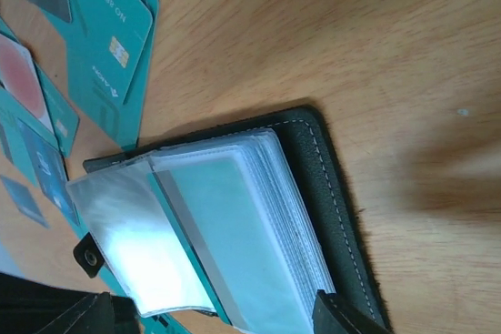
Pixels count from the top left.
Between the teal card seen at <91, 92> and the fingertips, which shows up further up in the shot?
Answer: the teal card seen at <91, 92>
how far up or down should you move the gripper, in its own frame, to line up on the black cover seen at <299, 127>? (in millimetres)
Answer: up 42 mm
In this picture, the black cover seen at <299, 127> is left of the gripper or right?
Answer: right
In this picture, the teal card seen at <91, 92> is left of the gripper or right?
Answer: left
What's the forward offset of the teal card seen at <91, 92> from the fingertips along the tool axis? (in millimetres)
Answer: 107 mm
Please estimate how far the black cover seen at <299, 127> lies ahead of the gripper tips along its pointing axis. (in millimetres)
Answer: 29 mm
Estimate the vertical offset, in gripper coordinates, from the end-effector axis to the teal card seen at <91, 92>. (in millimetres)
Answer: up 36 mm
